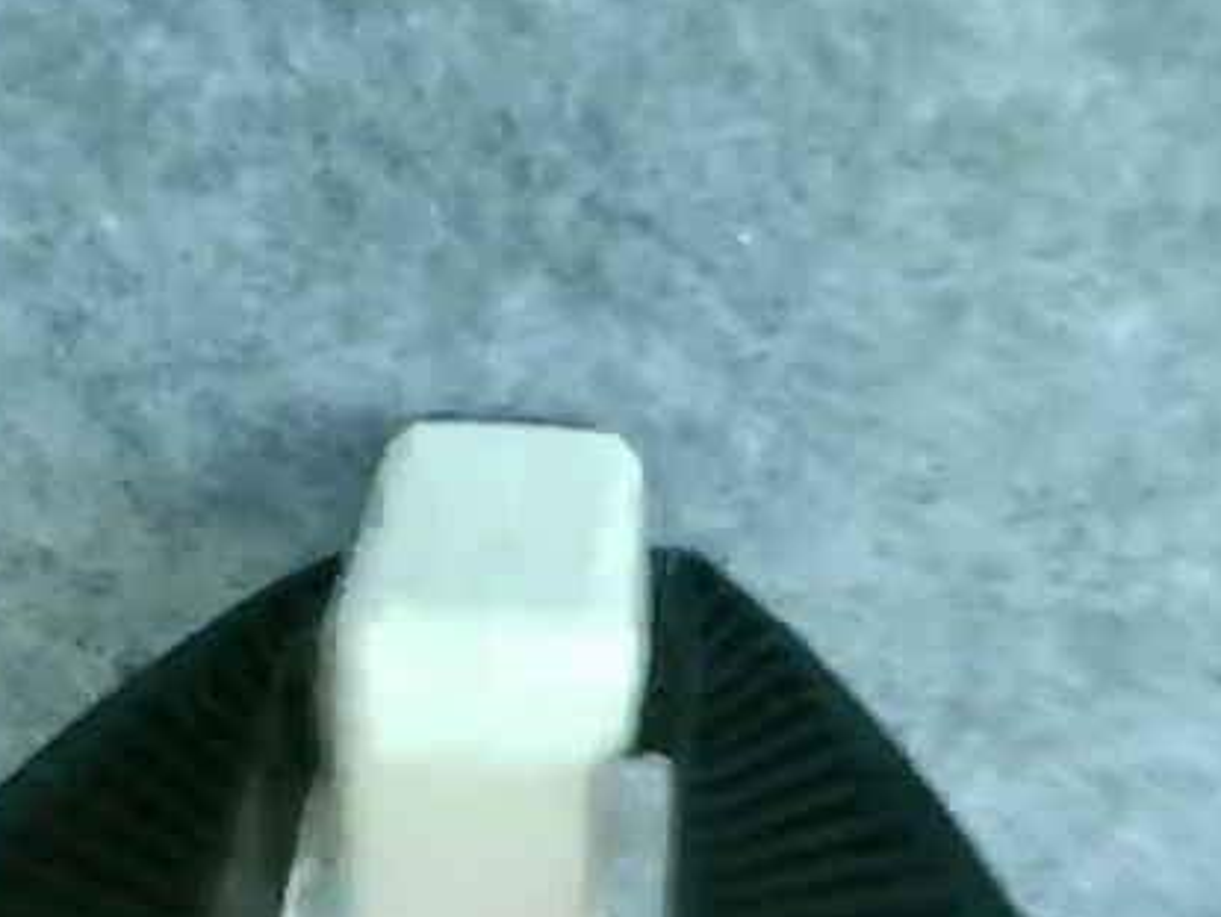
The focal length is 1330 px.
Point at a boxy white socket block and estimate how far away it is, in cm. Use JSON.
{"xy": [485, 656], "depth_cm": 10.9}
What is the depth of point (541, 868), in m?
0.114
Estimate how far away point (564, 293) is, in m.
0.129
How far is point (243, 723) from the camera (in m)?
0.101
